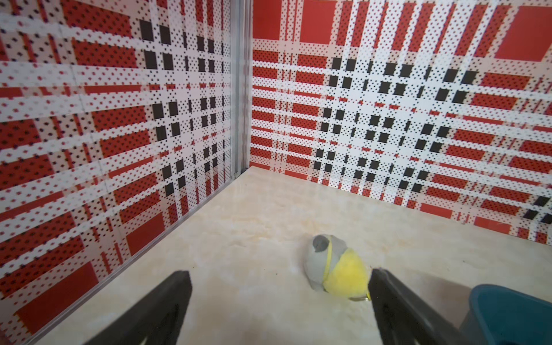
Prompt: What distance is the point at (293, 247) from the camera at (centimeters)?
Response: 31.8 cm.

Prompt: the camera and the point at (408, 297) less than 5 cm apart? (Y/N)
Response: N.

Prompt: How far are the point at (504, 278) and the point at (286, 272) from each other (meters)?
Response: 0.355 m.

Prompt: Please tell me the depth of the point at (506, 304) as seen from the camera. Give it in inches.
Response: 8.1 in.

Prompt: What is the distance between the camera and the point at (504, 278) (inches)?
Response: 12.2 in.

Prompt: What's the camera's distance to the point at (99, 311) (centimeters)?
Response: 21.0 cm.

